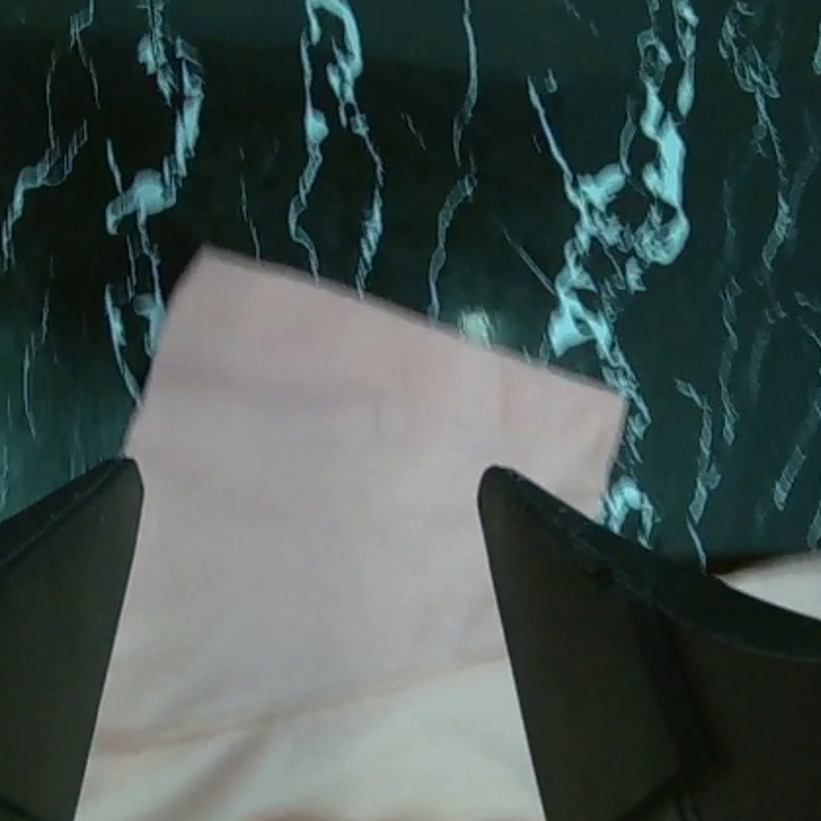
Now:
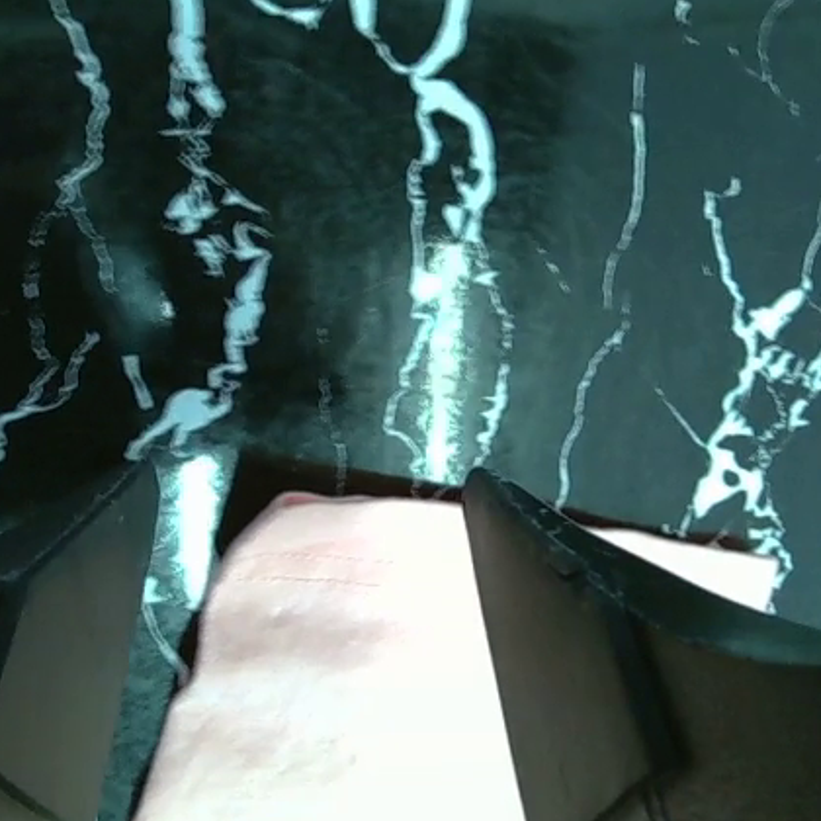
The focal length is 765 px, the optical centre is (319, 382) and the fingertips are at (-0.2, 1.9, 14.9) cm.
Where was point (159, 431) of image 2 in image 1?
[128, 211]
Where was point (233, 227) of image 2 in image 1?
[181, 73]
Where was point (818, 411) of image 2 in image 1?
[652, 279]
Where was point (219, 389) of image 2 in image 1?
[170, 187]
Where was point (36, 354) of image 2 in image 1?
[47, 144]
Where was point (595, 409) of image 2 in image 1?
[455, 244]
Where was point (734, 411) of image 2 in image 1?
[577, 267]
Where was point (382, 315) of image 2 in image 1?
[284, 147]
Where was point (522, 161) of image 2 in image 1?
[383, 48]
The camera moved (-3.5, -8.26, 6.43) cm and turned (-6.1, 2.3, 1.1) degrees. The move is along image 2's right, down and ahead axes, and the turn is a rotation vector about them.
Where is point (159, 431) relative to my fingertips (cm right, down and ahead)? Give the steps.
Same point in image 1: (128, 211)
Lens distortion: small
Corrected for the turn = (128, 211) rotated by (6.1, -2.3, -1.1) degrees = (84, 125)
Disparity in y = 125 - 431 = -306 px
Pixels from centre = 125 - 382 = -257 px
Depth = (focal length * move down - pixels from centre * move ahead) / disparity = (765 * (-8.26) - (-257) * 6.43) / (-306) = (-6318.9 - (-1652.51)) / (-306) = -4666.39 / (-306) = 15.2 cm
Right of the camera = (x - centre x) * depth / focal length = (159 - 319) * 15.2 / 765 = -3.2 cm
Down from the camera = (y - centre y) * depth / focal length = (431 - 382) * 15.2 / 765 = 1.0 cm
Offset = (right, down, depth) - fingertips = (-3.2, 1.0, 15.2) - (-0.2, 1.9, 14.9) = (-3.0, -0.9, 0.3) cm
Between the fingers? maybe
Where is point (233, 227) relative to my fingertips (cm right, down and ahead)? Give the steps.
Same point in image 1: (181, 73)
Lens distortion: small
Corrected for the turn = (181, 73) rotated by (6.1, -2.3, -1.1) degrees = (134, -26)
Disparity in y = -26 - 227 = -253 px
Pixels from centre = -26 - 382 = -408 px
Depth = (focal length * move down - pixels from centre * move ahead) / disparity = (765 * (-8.26) - (-408) * 6.43) / (-253) = (-6318.9 - (-2623.44)) / (-253) = -3695.46 / (-253) = 14.6 cm
Right of the camera = (x - centre x) * depth / focal length = (233 - 319) * 14.6 / 765 = -1.6 cm
Down from the camera = (y - centre y) * depth / focal length = (227 - 382) * 14.6 / 765 = -3.0 cm
Offset = (right, down, depth) - fingertips = (-1.6, -3.0, 14.6) - (-0.2, 1.9, 14.9) = (-1.4, -4.9, -0.3) cm
Between the fingers? no
